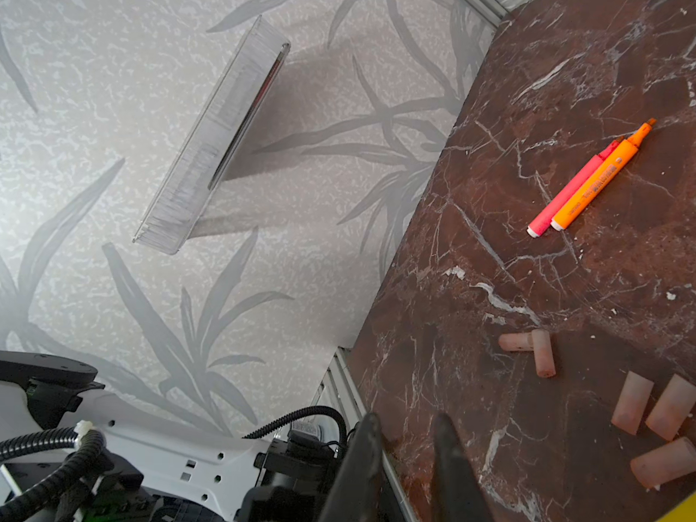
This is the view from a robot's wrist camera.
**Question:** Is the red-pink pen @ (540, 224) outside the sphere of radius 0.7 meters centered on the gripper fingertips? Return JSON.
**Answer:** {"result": false}

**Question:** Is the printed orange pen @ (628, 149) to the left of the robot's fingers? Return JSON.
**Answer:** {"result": false}

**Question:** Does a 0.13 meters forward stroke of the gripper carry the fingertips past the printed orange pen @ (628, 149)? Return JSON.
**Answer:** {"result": false}

